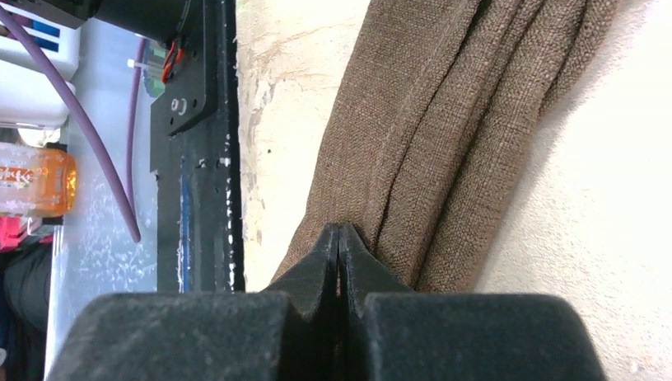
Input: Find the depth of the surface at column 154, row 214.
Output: 31.1 cm
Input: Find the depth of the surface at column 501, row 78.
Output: 11.0 cm
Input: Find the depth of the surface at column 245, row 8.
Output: 24.8 cm
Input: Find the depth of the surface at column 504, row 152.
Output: 10.9 cm
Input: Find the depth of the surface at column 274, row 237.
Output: 20.3 cm
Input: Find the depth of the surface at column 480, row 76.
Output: 11.0 cm
